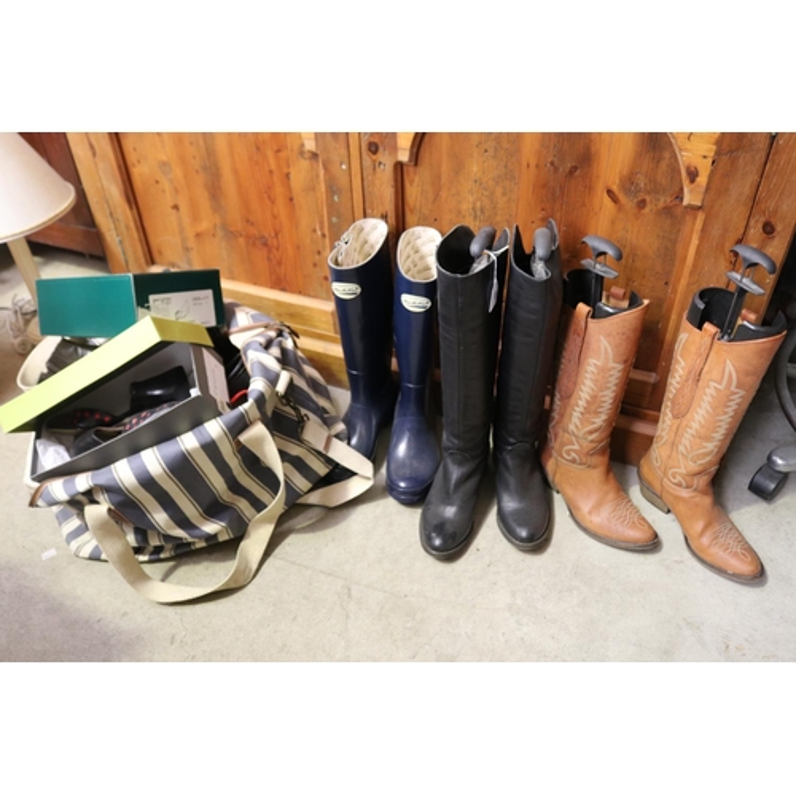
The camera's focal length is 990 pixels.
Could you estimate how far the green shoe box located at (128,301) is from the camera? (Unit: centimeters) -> 155
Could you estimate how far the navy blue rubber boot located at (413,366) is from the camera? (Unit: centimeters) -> 157
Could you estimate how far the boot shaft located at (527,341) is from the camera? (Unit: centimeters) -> 142
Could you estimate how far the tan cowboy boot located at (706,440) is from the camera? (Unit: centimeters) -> 143
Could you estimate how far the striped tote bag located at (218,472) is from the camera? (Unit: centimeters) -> 143
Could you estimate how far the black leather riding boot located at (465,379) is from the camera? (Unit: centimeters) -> 145
